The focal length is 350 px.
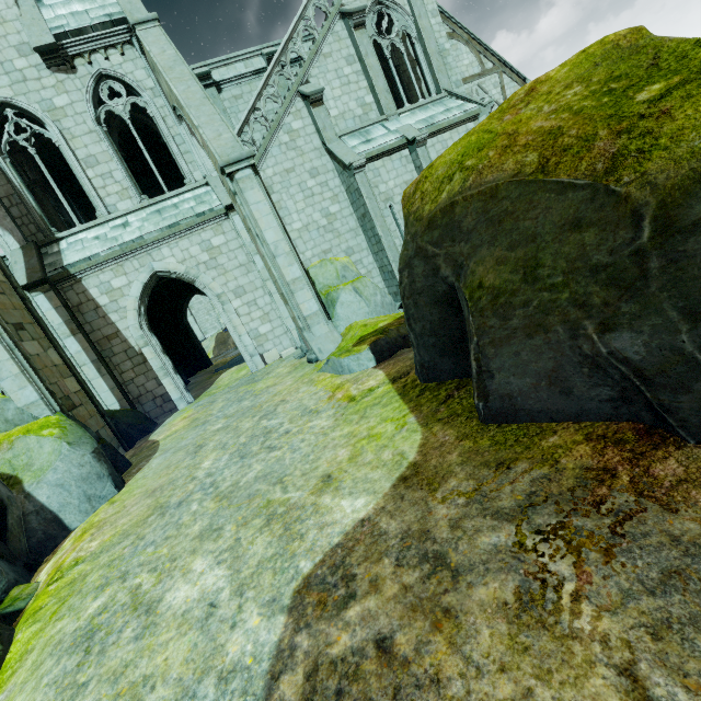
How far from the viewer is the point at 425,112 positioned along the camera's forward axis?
51.9ft

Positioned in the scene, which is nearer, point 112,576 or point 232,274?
point 112,576

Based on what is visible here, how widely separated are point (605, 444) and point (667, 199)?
1.88 m

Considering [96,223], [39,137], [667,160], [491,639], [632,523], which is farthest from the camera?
[39,137]

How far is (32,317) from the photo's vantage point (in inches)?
372

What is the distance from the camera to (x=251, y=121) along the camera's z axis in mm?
14172

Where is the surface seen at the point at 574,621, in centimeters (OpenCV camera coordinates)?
(118, 143, 185)

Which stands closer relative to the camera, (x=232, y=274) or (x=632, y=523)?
(x=632, y=523)

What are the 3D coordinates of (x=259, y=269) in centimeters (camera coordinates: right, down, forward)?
(-345, -303, 1320)

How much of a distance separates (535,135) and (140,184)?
24.2 metres

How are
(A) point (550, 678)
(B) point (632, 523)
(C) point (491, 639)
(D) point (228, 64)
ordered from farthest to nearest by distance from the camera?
1. (D) point (228, 64)
2. (B) point (632, 523)
3. (C) point (491, 639)
4. (A) point (550, 678)

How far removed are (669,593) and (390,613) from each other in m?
1.55

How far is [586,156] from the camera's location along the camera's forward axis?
127 inches

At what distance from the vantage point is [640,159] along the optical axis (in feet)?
9.27

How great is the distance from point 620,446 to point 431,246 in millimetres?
3021

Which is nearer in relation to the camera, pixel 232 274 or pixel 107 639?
pixel 107 639

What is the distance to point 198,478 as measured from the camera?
602 centimetres

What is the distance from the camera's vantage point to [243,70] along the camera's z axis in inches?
631

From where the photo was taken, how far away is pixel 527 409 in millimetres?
3486

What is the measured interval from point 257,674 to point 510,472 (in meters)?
2.38

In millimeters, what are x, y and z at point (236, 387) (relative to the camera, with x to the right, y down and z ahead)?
(-4087, 1310, 12516)

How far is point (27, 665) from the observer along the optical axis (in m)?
3.62

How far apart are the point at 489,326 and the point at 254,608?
10.9 ft
